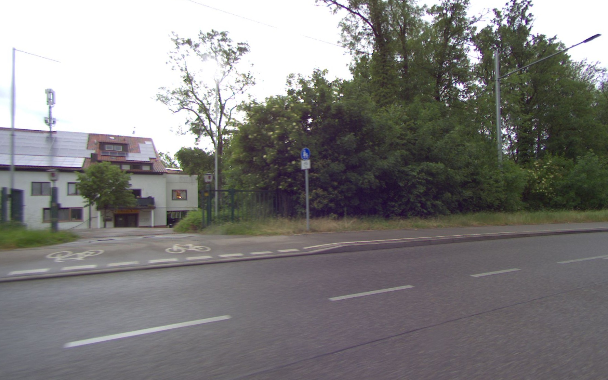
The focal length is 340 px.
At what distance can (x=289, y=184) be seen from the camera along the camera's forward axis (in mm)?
14984

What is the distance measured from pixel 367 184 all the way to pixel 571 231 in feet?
26.3

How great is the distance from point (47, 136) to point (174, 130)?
65.7ft

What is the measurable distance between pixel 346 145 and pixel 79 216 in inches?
1494

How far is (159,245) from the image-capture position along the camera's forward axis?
830 centimetres

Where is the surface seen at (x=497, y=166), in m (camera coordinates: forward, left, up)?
(20.48, -11.90, 1.42)

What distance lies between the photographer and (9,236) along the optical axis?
26.6ft

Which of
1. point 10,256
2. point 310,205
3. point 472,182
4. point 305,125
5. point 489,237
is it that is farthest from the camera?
point 472,182

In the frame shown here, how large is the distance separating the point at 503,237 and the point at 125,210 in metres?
42.0

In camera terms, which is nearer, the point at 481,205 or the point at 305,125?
the point at 305,125

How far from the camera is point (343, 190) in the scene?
15.1m

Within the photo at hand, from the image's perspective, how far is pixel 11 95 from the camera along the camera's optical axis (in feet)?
36.8

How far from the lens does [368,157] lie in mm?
15407

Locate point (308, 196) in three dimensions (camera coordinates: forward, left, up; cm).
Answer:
(1434, -22, -26)

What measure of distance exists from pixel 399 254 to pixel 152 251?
5536mm

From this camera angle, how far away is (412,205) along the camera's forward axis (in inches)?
673

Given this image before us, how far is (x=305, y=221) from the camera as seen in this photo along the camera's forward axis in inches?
540

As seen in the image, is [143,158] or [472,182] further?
[143,158]

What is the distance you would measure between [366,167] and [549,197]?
65.1 ft

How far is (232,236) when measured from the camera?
9854mm

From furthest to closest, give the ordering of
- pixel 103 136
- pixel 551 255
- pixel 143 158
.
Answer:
pixel 103 136 → pixel 143 158 → pixel 551 255

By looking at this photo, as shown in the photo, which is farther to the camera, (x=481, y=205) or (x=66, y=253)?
(x=481, y=205)

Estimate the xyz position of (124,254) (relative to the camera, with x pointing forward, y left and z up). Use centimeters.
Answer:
(709, 374, -131)
